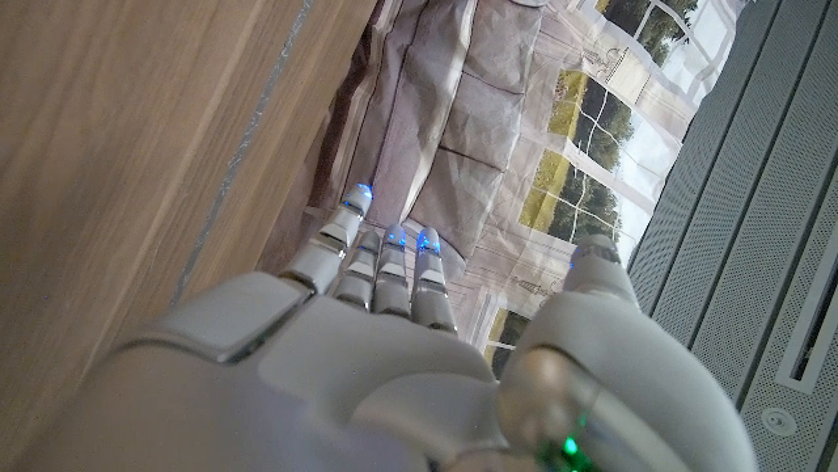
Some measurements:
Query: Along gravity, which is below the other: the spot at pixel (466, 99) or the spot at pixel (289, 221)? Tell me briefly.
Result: The spot at pixel (289, 221) is lower.
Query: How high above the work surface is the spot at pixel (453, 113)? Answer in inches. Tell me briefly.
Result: It's 8.7 inches up.
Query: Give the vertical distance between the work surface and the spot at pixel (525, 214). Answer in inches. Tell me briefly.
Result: It's 17.3 inches up.
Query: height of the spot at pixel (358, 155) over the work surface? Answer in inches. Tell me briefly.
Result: It's 3.6 inches up.
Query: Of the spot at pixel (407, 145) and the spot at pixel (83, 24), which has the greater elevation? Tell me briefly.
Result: The spot at pixel (407, 145) is higher.
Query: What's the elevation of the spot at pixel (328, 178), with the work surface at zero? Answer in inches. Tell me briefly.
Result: Its height is 2.3 inches.
